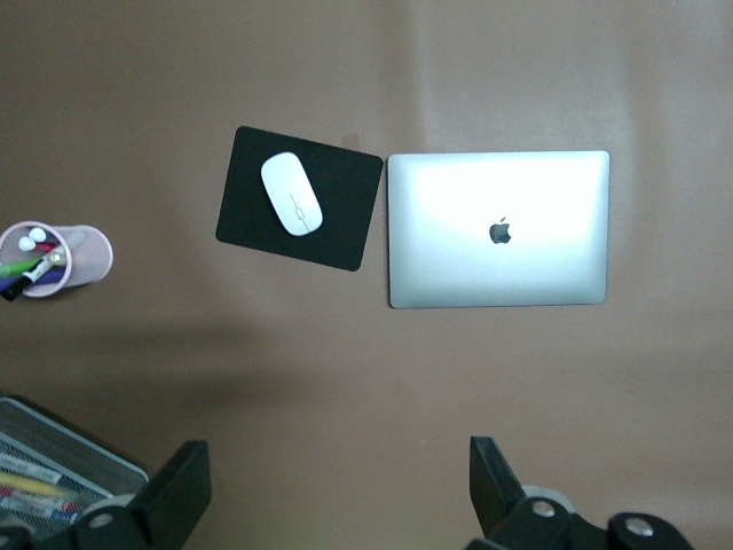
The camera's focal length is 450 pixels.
1. please estimate depth for the silver-grey laptop
In inches, please.
Approx. 24.0 in.
2. From the viewpoint of this shot, is the point at column 583, row 242 under 35 in away? (yes/no)
Yes.
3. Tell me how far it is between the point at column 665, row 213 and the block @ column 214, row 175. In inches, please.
Not visible.
